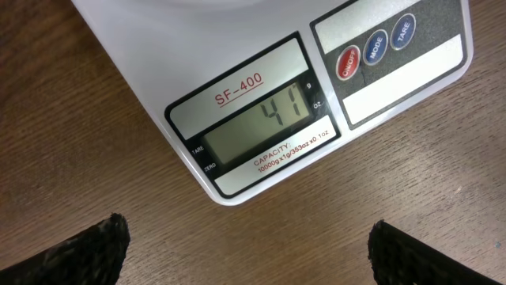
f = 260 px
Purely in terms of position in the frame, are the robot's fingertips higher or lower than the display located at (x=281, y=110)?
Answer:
In the frame, the robot's fingertips appear lower than the display located at (x=281, y=110).
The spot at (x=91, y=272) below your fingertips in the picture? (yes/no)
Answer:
Yes.
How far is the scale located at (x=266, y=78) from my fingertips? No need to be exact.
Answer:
I'd put it at 7 cm.
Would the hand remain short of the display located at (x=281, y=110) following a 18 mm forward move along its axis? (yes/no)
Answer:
yes
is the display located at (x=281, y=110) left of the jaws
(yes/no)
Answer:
no
